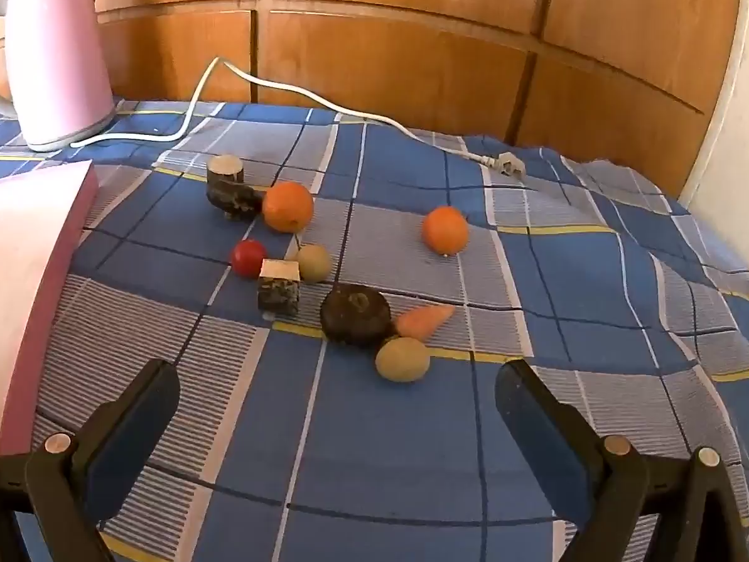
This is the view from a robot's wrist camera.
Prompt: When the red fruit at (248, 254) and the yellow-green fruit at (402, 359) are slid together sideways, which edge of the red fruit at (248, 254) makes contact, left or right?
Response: right

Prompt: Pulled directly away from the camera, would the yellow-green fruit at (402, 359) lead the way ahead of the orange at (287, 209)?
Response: no

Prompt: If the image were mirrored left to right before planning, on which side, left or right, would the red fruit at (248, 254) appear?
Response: right

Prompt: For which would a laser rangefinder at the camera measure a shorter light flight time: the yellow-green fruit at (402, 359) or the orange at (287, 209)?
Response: the yellow-green fruit

